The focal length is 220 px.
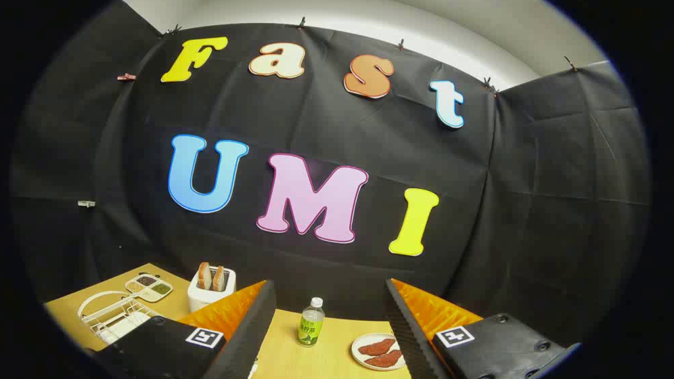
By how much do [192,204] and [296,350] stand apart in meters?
0.661

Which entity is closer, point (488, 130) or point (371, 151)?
point (371, 151)

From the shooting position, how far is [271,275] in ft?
2.401

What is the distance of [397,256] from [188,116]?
105.0 centimetres

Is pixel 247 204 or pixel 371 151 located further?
pixel 371 151

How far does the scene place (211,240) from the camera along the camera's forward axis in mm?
703

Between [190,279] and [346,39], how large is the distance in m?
1.365

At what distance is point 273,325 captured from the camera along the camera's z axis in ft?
1.802

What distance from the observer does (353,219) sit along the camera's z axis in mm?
784

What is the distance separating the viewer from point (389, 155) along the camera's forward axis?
2.657 ft

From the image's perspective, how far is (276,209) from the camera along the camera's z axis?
74.0cm

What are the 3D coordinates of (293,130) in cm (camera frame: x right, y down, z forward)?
(-15.5, -24.0, 75.5)

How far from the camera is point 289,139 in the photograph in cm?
75.3

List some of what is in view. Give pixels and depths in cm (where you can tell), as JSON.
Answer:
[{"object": "white toaster", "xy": [211, 286], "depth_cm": 47.9}, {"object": "plate", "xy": [378, 351], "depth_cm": 46.5}, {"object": "wooden table", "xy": [328, 369]}, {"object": "basket", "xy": [117, 320]}, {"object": "divided tray", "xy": [150, 286]}, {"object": "bottle", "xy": [310, 322], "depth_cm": 46.0}]

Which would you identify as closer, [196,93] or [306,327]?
[306,327]

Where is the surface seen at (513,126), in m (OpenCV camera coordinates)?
(0.912, -0.379, 0.832)

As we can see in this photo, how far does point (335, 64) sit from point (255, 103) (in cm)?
37.4

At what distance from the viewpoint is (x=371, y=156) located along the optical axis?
0.798 metres
